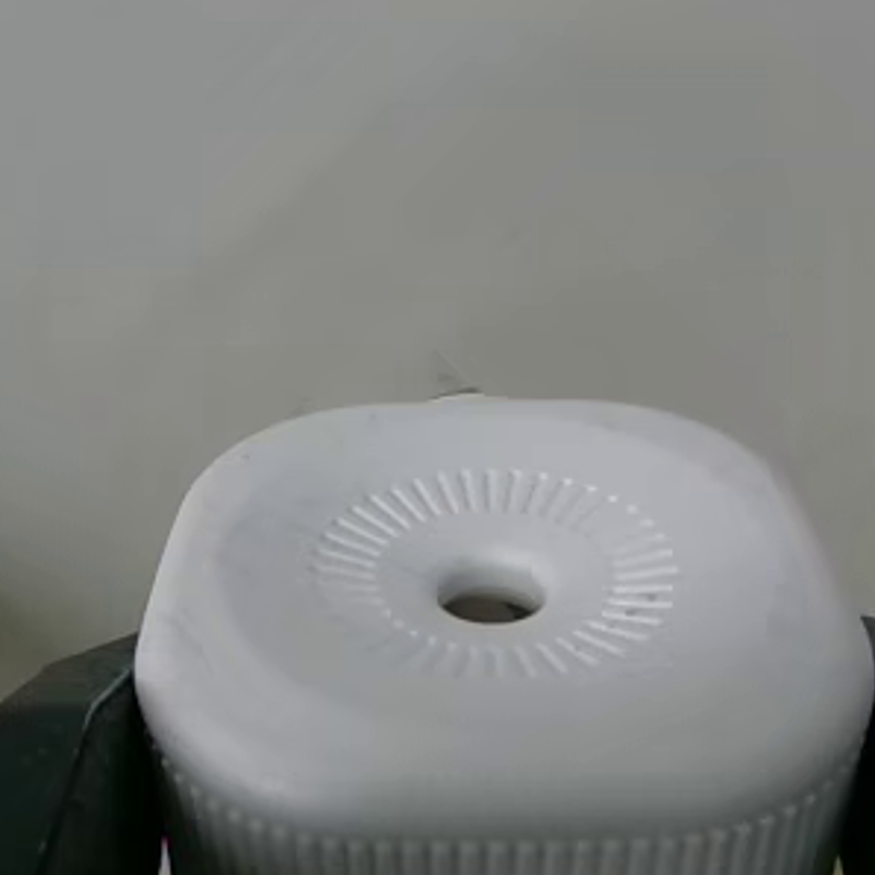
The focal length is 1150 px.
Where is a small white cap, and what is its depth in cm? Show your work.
Position in the image: (503, 676)
Endpoints: (165, 773), (850, 773)
Size in the image = 850 − 165 = 685 px
Physical size ≈ 4.7 cm
Depth = focal length × physical size ÷ size in the image = 1150 × 4.7 ÷ 685 = 7.9 cm
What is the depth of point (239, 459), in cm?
10.6
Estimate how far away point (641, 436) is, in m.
0.11
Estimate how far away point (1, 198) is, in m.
0.18
